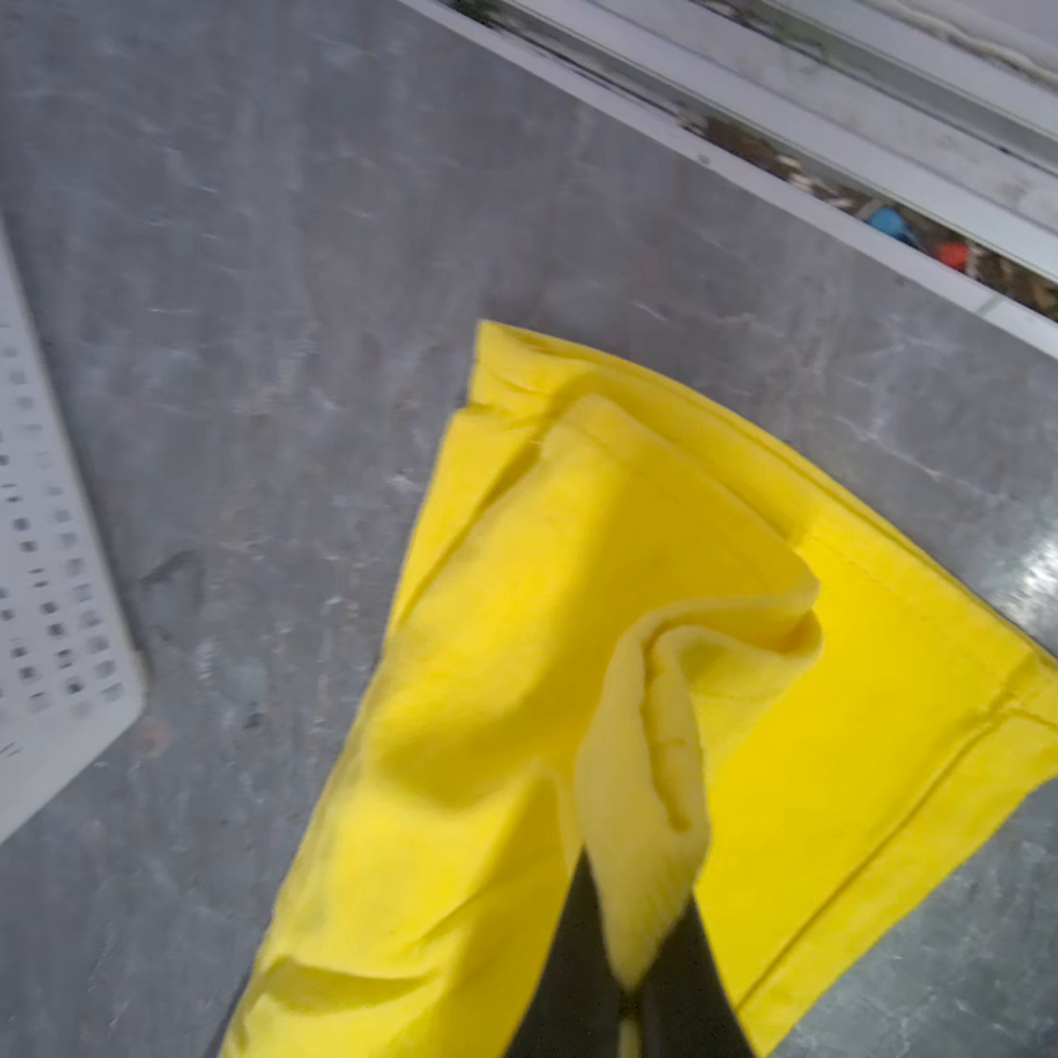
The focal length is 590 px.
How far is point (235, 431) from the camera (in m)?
0.239
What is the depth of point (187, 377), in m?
0.241
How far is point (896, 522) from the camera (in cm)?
17.5
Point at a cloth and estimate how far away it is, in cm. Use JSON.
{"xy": [847, 703], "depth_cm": 18.6}
